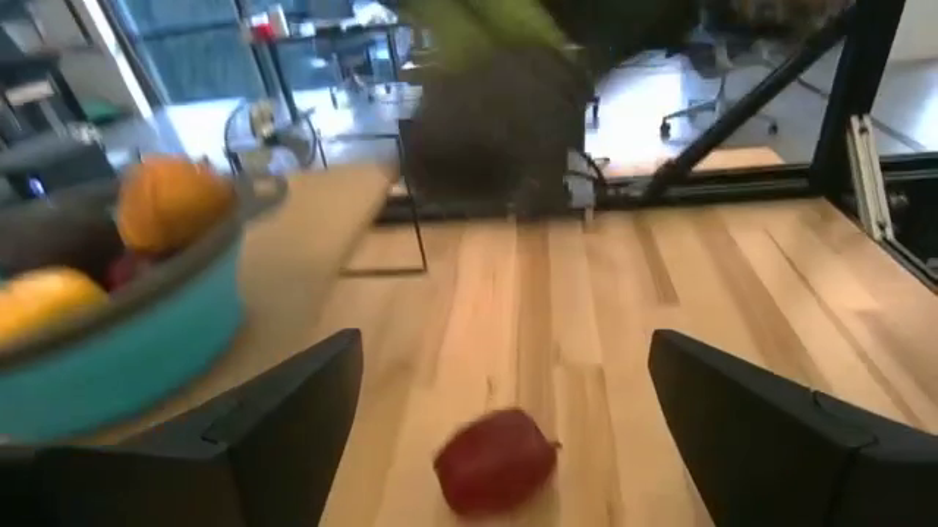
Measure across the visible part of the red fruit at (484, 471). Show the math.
Physical size: about 7.7 cm
Endpoints: (446, 499), (540, 431)
Size in the image = sqrt((540 - 446)^2 + (499 - 431)^2) = 116 px
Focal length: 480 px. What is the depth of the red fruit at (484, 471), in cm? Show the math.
Distance from the camera = focal length * physical size / size in the image = 480 * 7.7 / 116 = 31.9 cm
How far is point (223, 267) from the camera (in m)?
0.25
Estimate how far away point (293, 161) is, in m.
2.93
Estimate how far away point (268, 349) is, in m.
0.29
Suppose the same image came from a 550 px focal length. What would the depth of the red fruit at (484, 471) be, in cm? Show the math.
Distance from the camera = focal length * physical size / size in the image = 550 * 7.7 / 116 = 36.5 cm
